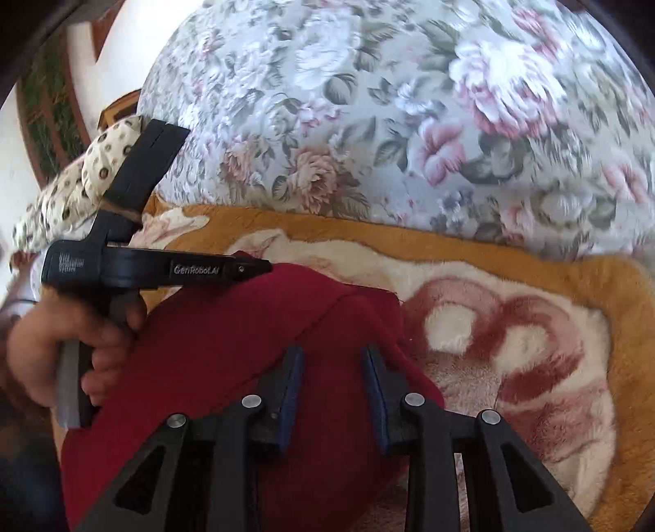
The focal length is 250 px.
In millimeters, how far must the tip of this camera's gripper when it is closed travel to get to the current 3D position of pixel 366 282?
80

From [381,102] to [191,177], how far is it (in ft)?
1.407

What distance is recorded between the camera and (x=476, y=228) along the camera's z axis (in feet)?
0.677

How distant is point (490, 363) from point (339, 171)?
242 millimetres

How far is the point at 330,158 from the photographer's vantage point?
0.858ft

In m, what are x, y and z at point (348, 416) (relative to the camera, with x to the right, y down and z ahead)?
(0.008, 0.053, 0.096)

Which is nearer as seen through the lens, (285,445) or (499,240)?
(285,445)

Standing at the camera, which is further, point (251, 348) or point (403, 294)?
point (403, 294)

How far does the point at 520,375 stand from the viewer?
104 millimetres

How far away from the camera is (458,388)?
0.112 metres

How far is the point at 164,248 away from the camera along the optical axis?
342 mm

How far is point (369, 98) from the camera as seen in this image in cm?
21.0

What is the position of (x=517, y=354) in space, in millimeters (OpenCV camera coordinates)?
(109, 37, 113)

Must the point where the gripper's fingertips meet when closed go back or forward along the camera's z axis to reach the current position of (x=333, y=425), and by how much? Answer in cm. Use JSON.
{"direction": "back", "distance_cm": 3.5}

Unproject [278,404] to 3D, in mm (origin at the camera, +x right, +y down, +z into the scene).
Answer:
(-17, 38, 77)

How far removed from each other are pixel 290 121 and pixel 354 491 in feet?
1.182

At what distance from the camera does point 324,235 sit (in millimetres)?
268

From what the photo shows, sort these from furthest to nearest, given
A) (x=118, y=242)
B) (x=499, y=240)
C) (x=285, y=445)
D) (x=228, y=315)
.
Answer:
(x=499, y=240), (x=228, y=315), (x=118, y=242), (x=285, y=445)

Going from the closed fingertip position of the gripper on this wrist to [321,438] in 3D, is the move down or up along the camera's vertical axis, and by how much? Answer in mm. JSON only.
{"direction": "down", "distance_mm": 24}

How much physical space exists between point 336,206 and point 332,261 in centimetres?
10.2

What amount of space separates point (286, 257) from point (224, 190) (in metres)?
0.259

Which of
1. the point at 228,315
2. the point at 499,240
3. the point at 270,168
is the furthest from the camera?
the point at 270,168

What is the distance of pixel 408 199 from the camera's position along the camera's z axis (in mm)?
237

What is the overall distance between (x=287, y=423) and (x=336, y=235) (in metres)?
0.215

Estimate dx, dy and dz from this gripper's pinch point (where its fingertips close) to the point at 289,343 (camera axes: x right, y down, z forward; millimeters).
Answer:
(-21, -10, -8)

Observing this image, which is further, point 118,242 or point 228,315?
point 228,315

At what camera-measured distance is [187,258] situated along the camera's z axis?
115mm
